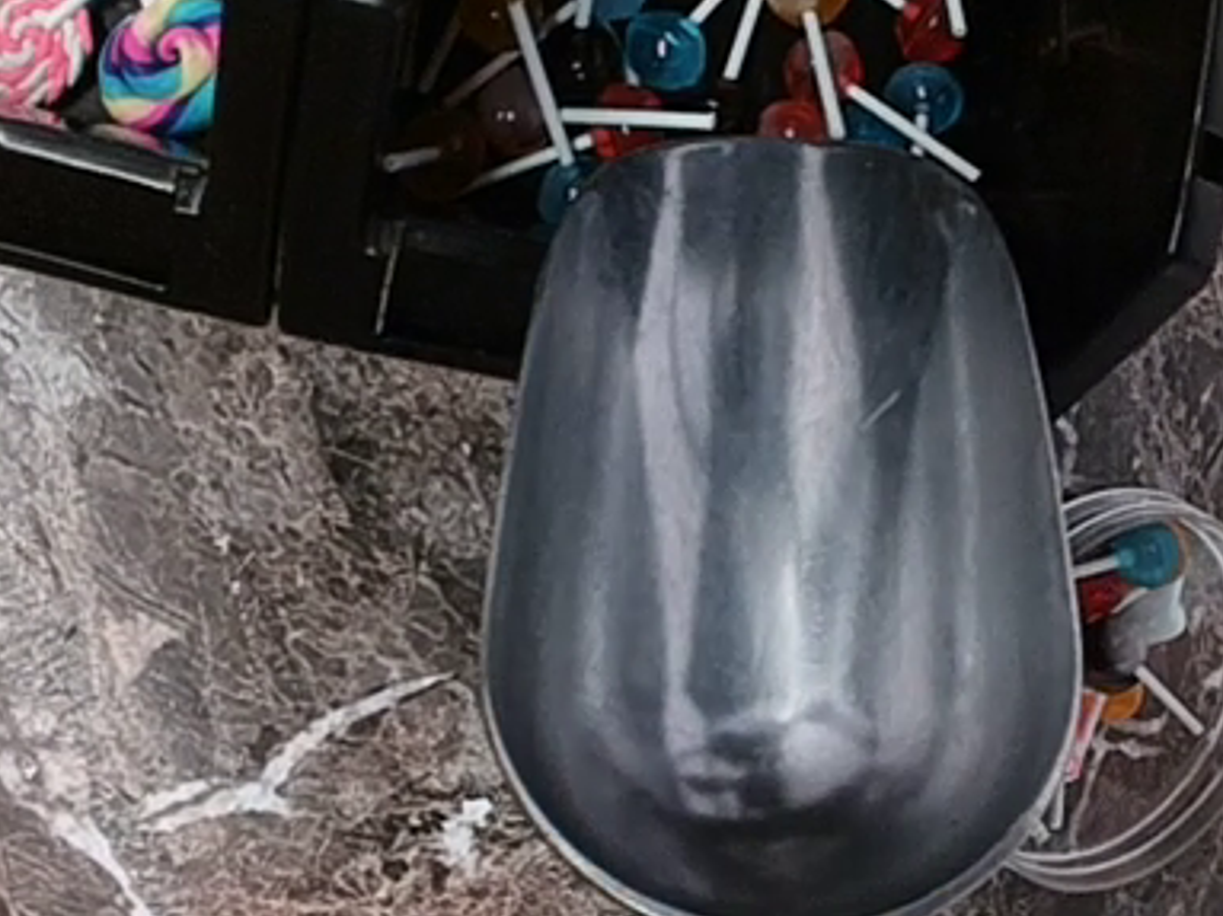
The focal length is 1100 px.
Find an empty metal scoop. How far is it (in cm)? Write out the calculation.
Position in the image: (774, 537)
Endpoints: (486, 668), (1077, 668)
Span in pixels = 1077 - 486 = 591 px
Actual span ≈ 5.6 cm
Depth = focal length × actual span / span in pixels = 1100 × 5.6 / 591 = 10.4 cm
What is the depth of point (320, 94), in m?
0.116
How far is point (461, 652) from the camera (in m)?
0.212
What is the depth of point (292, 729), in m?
0.201
